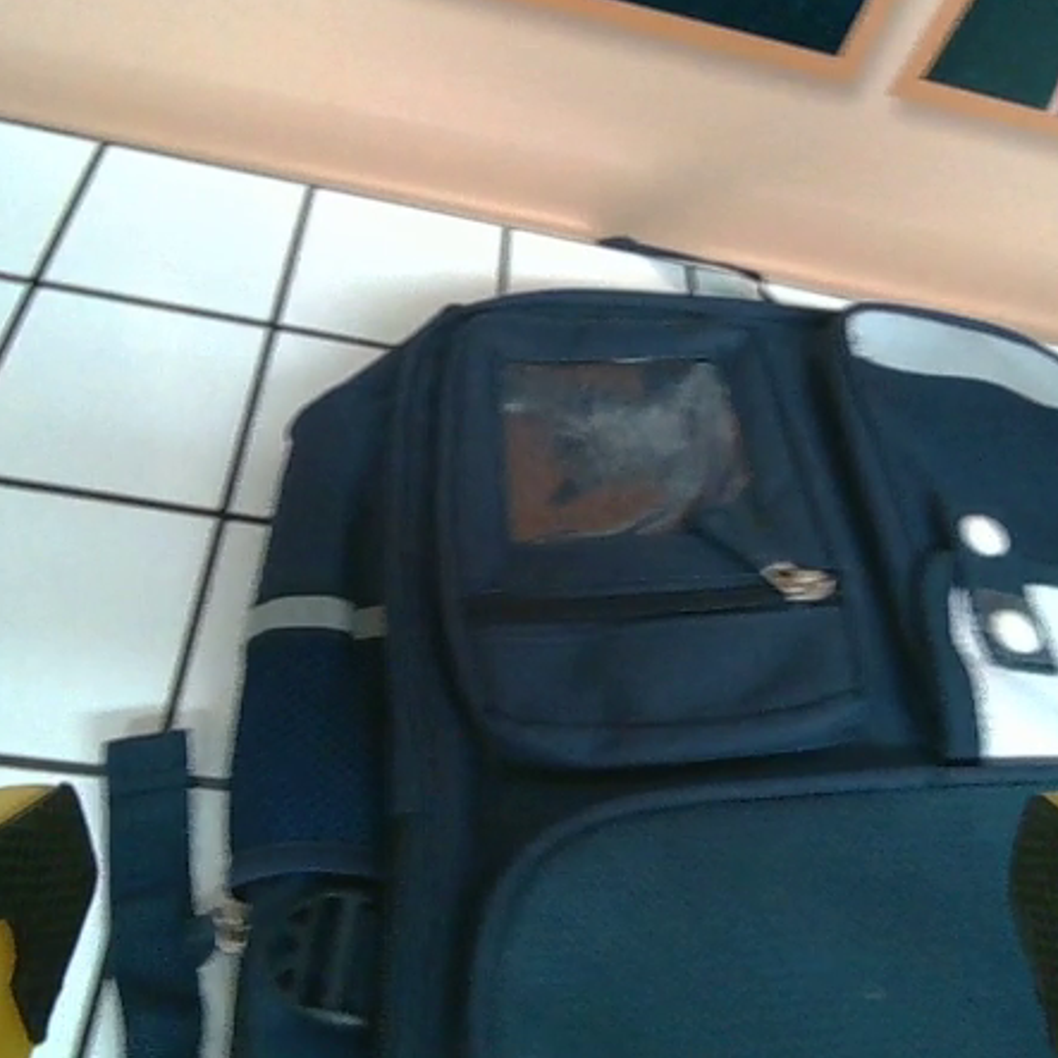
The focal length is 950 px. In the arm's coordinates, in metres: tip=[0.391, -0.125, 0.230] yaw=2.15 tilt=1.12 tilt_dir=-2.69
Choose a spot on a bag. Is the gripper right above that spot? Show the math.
Bag: pixel (686, 631)
Where the gripper would land: (364, 1047)
Gap right in the image ~ 0.074 m
Gap up in the image ~ 0.101 m
Image right, in the arm's axes = (cos(yaw), sin(yaw)) = (cos(2.15), sin(2.15)) = (-0.547, 0.837)
Image up, in the arm's axes = (-sin(yaw), cos(yaw)) = (-0.837, -0.547)
Move = gap right * image right + gap up * image up = 0.074 * (-0.547, 0.837) + 0.101 * (-0.837, -0.547) = (-0.125, 0.007) m
New position = tip + move = (0.391, -0.125) + (-0.125, 0.007) = (0.266, -0.118) m
Distance to move = sqrt((-0.125)**2 + 0.007**2) = 0.125 m
Lined up (within 0.02 m)? 0.125 >= 0.02, so no
